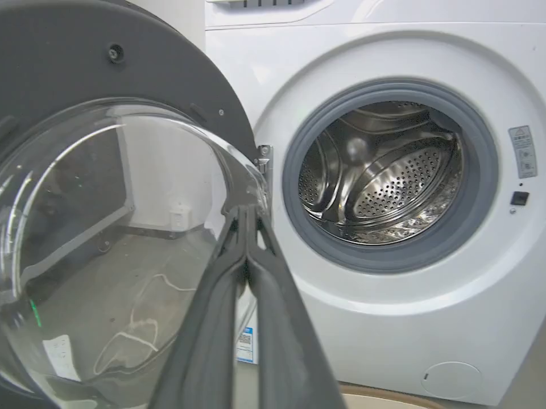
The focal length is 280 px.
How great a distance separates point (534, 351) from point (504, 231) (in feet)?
1.751

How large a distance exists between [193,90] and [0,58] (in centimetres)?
16.3

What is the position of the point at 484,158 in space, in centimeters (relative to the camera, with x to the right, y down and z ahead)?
(31.1, -6.8, 42.0)

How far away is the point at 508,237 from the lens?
18.16 inches

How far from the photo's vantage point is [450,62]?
0.382 metres

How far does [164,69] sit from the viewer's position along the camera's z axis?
0.834 ft

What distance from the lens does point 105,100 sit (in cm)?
21.3

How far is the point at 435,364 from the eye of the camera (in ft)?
1.847

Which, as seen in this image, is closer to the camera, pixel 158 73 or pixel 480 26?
pixel 158 73

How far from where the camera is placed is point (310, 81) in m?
0.422

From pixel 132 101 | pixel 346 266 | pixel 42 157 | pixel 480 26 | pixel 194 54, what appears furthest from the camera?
pixel 346 266

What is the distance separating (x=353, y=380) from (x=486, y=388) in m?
0.260

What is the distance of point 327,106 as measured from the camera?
1.421 ft

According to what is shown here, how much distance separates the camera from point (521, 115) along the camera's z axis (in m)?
0.393

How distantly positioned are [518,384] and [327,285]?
1.778ft

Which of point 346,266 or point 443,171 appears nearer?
point 346,266

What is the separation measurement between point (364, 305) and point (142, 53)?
0.539 m

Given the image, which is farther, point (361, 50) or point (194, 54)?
point (361, 50)

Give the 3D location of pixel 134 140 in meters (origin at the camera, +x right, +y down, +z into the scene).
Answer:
(-0.116, -0.053, 0.224)

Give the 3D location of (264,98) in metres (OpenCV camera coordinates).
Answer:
(-0.014, -0.165, 0.428)

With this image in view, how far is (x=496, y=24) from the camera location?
13.65 inches

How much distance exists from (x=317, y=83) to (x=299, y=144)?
0.319ft

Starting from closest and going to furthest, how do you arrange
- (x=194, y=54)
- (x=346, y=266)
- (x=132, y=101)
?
(x=132, y=101) < (x=194, y=54) < (x=346, y=266)
